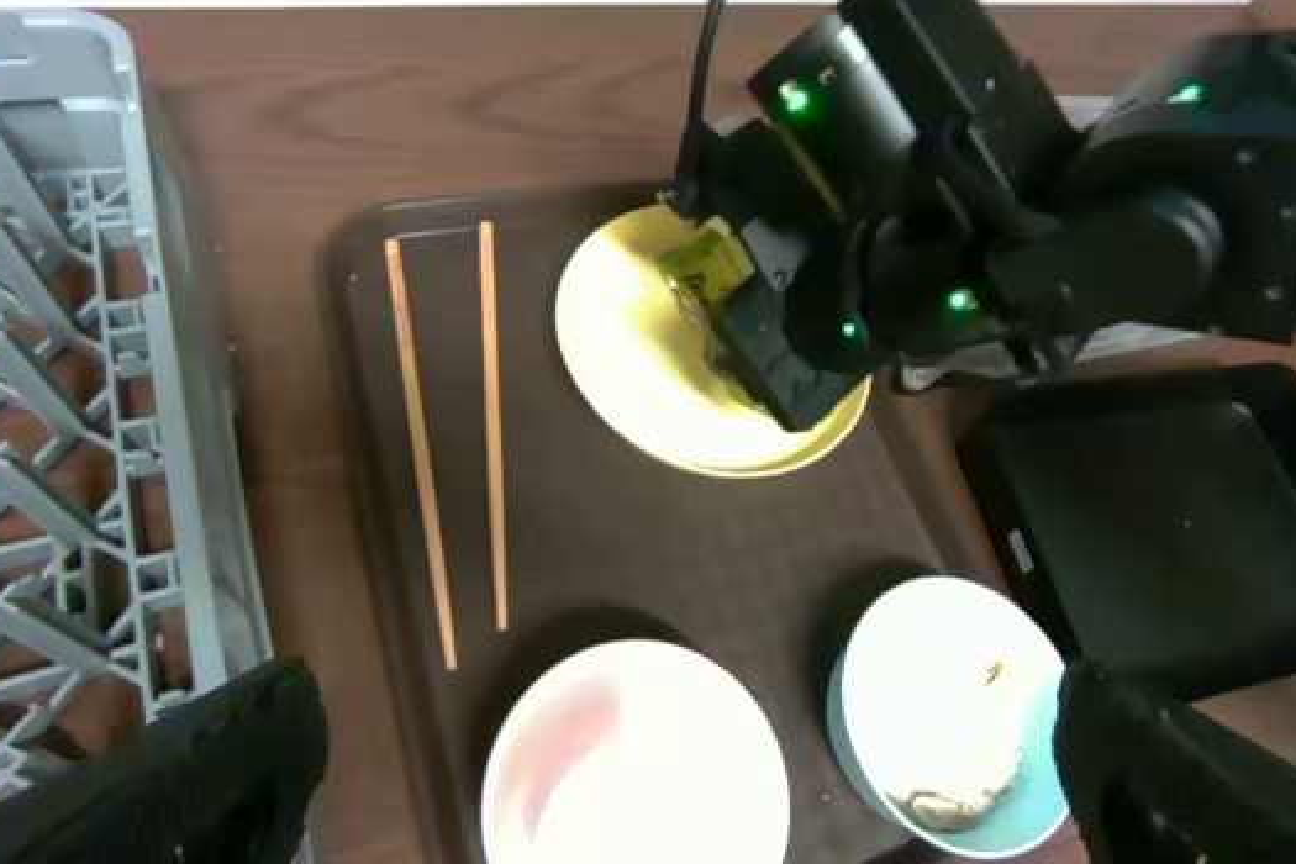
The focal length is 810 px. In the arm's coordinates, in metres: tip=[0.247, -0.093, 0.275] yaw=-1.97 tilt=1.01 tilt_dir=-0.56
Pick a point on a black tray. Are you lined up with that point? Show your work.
Black tray: at (736, 569)
Where the gripper would land if lowered straight down: (515, 832)
Gap right in the picture ≈ 0.100 m
Gap up in the picture ≈ 0.125 m
Picture right, in the arm's axes = (cos(yaw), sin(yaw)) = (cos(-1.97), sin(-1.97)) = (-0.389, -0.921)
Picture up, in the arm's axes = (-sin(yaw), cos(yaw)) = (0.921, -0.389)
Move = gap right × picture right + gap up × picture up = 0.100 × (-0.389, -0.921) + 0.125 × (0.921, -0.389) = (0.076, -0.141) m
New position = tip + move = (0.247, -0.093) + (0.076, -0.141) = (0.323, -0.234) m
Length of the move = √(0.076² + (-0.141)²) = 0.160 m
Lined up (within 0.02 m)? 0.160 ≥ 0.02, so no
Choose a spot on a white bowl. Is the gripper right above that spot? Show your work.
White bowl: at (638, 776)
Where the gripper would land if lowered straight down: (515, 832)
Gap right in the picture ≈ 0.052 m
Gap up in the picture ≈ 0.024 m
Picture right, in the arm's axes = (cos(yaw), sin(yaw)) = (cos(-1.97), sin(-1.97)) = (-0.389, -0.921)
Picture up, in the arm's axes = (-sin(yaw), cos(yaw)) = (0.921, -0.389)
Move = gap right × picture right + gap up × picture up = 0.052 × (-0.389, -0.921) + 0.024 × (0.921, -0.389) = (0.002, -0.057) m
New position = tip + move = (0.247, -0.093) + (0.002, -0.057) = (0.249, -0.150) m
Length of the move = √(0.002² + (-0.057)²) = 0.057 m
Lined up (within 0.02 m)? 0.057 ≥ 0.02, so no
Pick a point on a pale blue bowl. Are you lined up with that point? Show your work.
Pale blue bowl: at (1020, 823)
Where the gripper would land if lowered straight down: (515, 832)
Gap right in the picture ≈ 0.222 m
Gap up in the picture ≈ 0.008 m
Picture right, in the arm's axes = (cos(yaw), sin(yaw)) = (cos(-1.97), sin(-1.97)) = (-0.389, -0.921)
Picture up, in the arm's axes = (-sin(yaw), cos(yaw)) = (0.921, -0.389)
Move = gap right × picture right + gap up × picture up = 0.222 × (-0.389, -0.921) + 0.008 × (0.921, -0.389) = (-0.079, -0.208) m
New position = tip + move = (0.247, -0.093) + (-0.079, -0.208) = (0.168, -0.301) m
Length of the move = √((-0.079)² + (-0.208)²) = 0.222 m
Lined up (within 0.02 m)? 0.222 ≥ 0.02, so no
